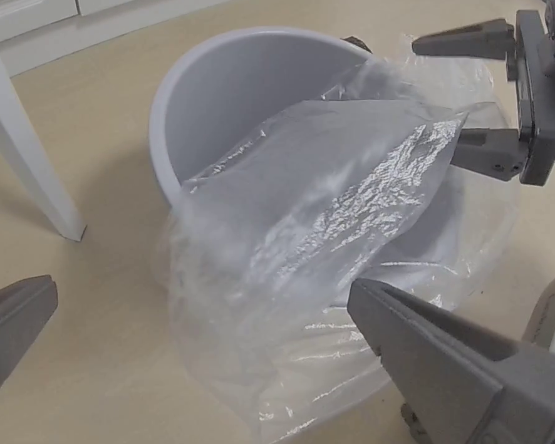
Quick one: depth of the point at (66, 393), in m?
0.299 m.

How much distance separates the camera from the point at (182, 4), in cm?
56.0 cm.

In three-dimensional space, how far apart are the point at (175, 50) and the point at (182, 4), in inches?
5.1 in.

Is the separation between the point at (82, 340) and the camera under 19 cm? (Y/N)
N.

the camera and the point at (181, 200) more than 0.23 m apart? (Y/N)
N.

